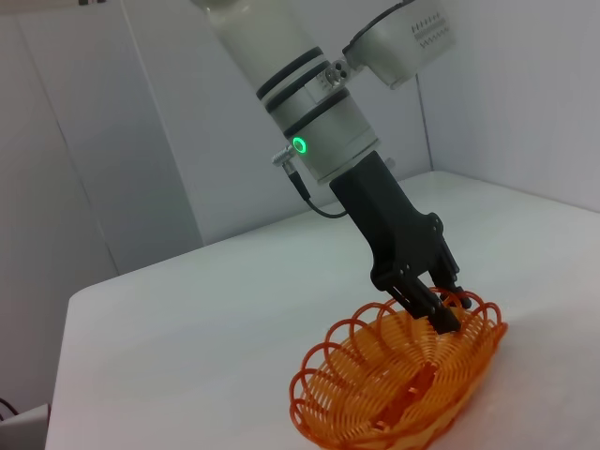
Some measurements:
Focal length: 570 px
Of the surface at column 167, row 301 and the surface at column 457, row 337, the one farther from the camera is the surface at column 167, row 301.
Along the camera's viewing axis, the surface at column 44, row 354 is 50.6 inches out.
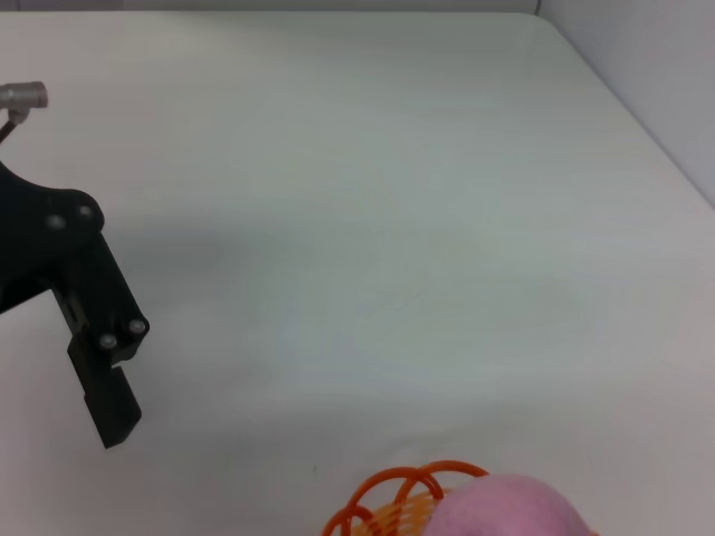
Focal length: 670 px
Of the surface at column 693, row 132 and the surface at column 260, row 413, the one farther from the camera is the surface at column 693, row 132.
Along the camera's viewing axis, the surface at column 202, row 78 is 20.8 inches out.
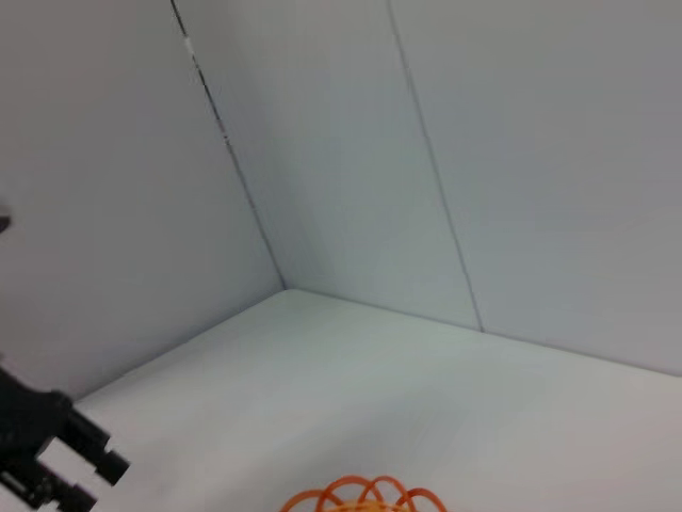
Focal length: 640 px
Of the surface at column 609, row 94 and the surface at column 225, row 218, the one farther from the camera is the surface at column 225, row 218.
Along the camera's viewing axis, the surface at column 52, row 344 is 30.7 inches out.
